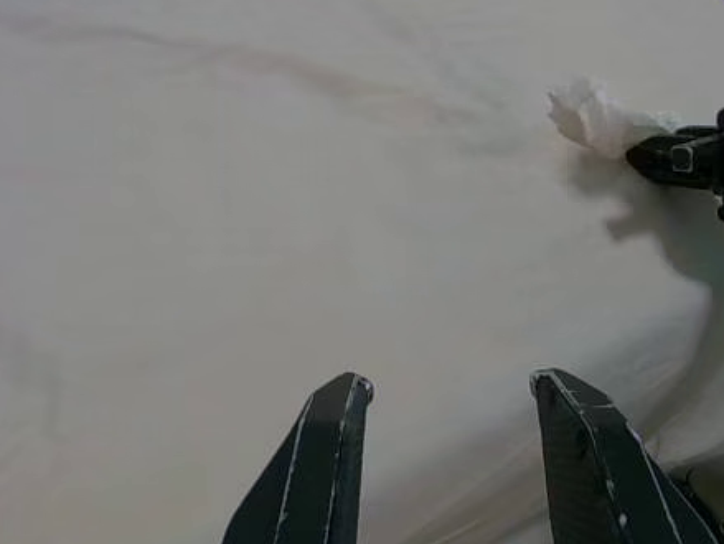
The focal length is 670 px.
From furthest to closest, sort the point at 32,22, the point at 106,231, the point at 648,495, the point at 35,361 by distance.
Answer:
the point at 32,22, the point at 106,231, the point at 35,361, the point at 648,495

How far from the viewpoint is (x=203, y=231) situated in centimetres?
31.3

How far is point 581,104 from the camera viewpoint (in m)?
0.392

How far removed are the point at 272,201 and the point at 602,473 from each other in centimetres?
26.8

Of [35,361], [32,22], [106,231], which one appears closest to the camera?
[35,361]

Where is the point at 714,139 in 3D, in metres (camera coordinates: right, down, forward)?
(0.172, -0.065, 0.319)

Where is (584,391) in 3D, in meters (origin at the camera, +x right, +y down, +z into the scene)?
(0.032, 0.017, 0.096)

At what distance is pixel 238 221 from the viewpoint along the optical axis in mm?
318

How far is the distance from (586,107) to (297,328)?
0.735 feet

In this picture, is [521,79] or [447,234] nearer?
[447,234]

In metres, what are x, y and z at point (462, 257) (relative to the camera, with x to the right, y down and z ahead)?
(0.048, -0.006, 0.319)

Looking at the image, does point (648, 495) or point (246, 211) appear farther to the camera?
point (246, 211)

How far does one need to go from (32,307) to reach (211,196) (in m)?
0.092

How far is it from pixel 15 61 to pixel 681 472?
0.476m

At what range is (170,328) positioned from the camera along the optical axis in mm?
279

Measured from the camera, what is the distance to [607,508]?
0.073 metres

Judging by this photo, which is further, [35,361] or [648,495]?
[35,361]

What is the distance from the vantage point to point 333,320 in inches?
11.35

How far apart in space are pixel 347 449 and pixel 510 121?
1.085 ft

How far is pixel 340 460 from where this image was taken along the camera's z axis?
82mm

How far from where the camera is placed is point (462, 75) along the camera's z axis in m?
0.410

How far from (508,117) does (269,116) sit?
5.33 inches

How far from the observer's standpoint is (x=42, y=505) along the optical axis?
233 millimetres
